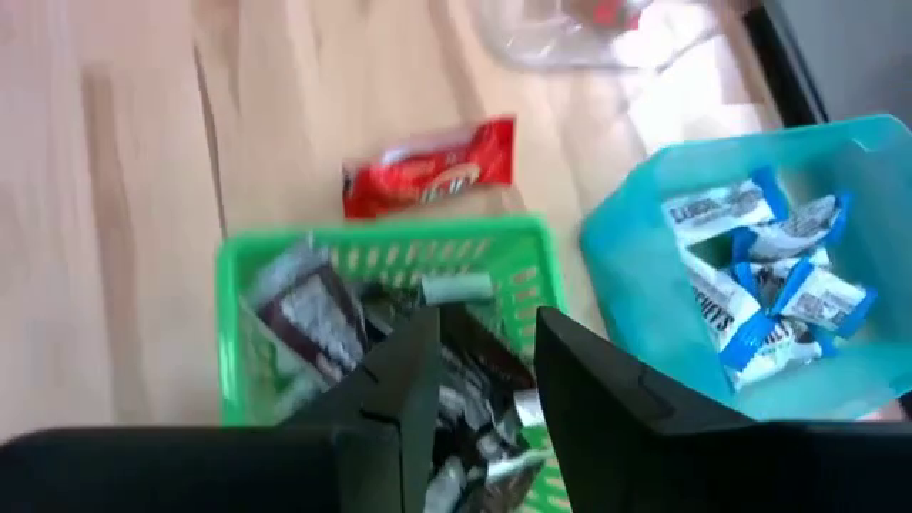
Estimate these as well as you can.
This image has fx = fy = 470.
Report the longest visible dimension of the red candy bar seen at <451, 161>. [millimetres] approx. 81 mm
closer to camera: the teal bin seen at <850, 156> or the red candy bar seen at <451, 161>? the red candy bar
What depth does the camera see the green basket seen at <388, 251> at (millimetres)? approx. 163 mm
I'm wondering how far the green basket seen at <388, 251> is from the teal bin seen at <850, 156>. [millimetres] approx. 277 mm
